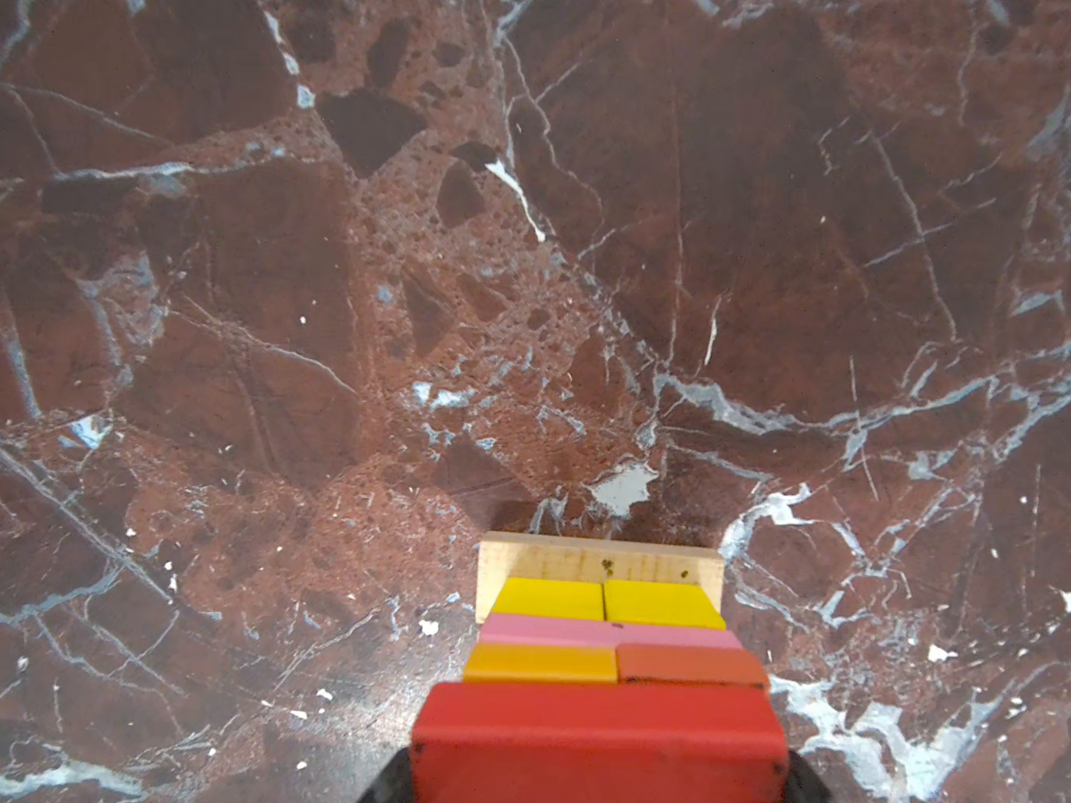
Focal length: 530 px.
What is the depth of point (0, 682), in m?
0.18
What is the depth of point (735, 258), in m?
0.17
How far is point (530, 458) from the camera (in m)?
0.17
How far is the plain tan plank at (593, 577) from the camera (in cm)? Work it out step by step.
Real size ≈ 7.5 cm
Edges: (477, 577), (722, 577)
Apparent size = 722 − 477 = 245 px
Depth = focal length × real size / apparent size = 530 × 7.5 / 245 = 16.2 cm
